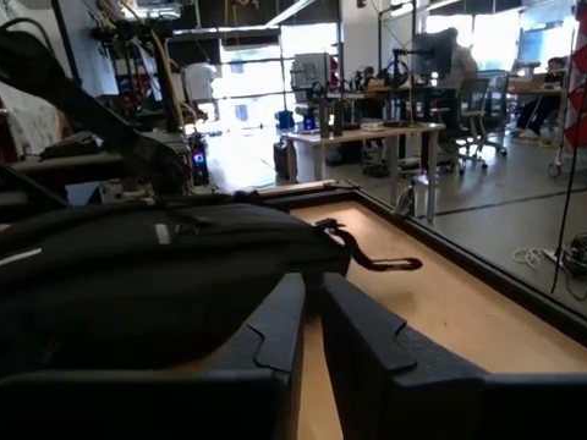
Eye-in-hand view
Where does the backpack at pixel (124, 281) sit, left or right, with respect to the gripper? left
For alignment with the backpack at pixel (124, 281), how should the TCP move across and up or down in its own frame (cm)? left by 13.9; down by 11.1
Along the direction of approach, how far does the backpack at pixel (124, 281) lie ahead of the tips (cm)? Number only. 20.4
